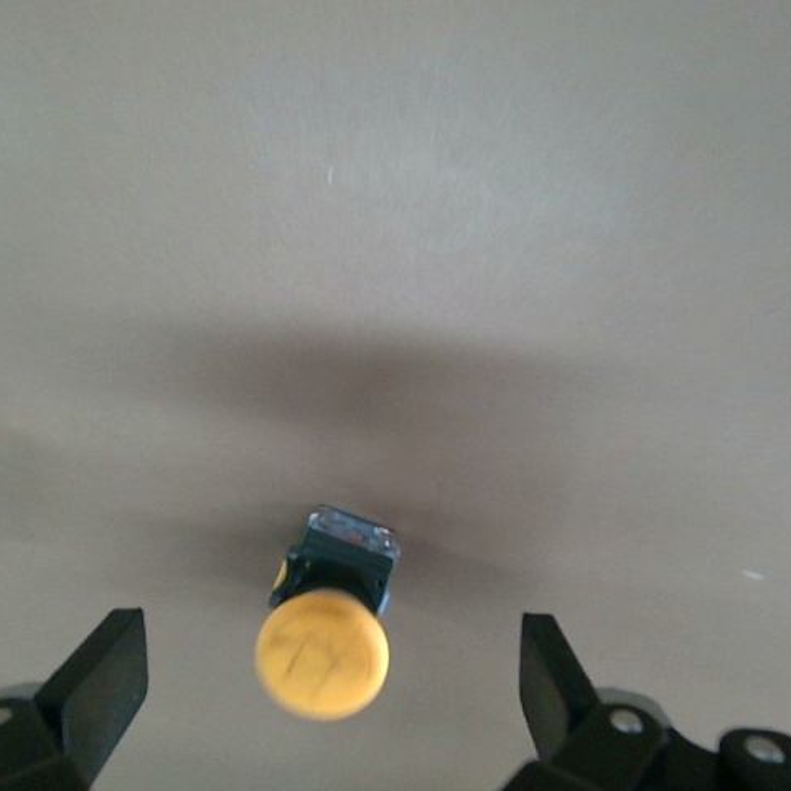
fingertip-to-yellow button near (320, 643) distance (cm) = 2
